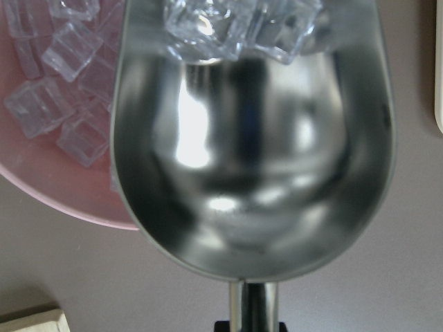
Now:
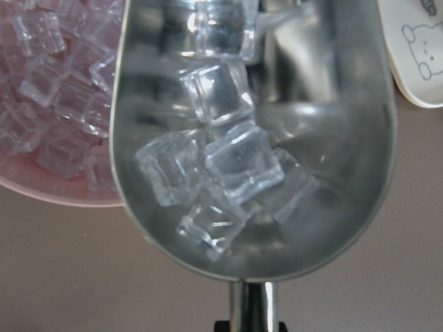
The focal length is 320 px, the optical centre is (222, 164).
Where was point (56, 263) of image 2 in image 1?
[51, 217]
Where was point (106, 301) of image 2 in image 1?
[99, 258]
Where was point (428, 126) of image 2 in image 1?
out of view
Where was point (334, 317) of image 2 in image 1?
[307, 300]
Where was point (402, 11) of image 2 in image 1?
out of view
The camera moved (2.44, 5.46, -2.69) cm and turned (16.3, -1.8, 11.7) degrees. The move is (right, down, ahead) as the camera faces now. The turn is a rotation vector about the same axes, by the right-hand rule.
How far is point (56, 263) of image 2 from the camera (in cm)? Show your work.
Match in image 1: (51, 217)
Lens distortion: small
Corrected for the turn = (51, 217) rotated by (-16.3, 1.8, -11.7) degrees = (71, 353)
Disparity in y = 353 − 263 = 90 px
Pixels from centre = 353 − 164 = 189 px
Depth = (focal length × move down − pixels from centre × move ahead) / disparity = (320 × 5.46 − 189 × (-2.69)) / 90 = (1747.2 − (-508.41)) / 90 = 2255.61 / 90 = 25.1 cm
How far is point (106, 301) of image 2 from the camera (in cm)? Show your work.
Match in image 1: (99, 258)
Lens distortion: small
Corrected for the turn = (99, 258) rotated by (-16.3, 1.8, -11.7) degrees = (127, 394)
Disparity in y = 394 − 301 = 93 px
Pixels from centre = 394 − 164 = 230 px
Depth = (focal length × move down − pixels from centre × move ahead) / disparity = (320 × 5.46 − 230 × (-2.69)) / 93 = (1747.2 − (-618.7)) / 93 = 2365.9 / 93 = 25.4 cm
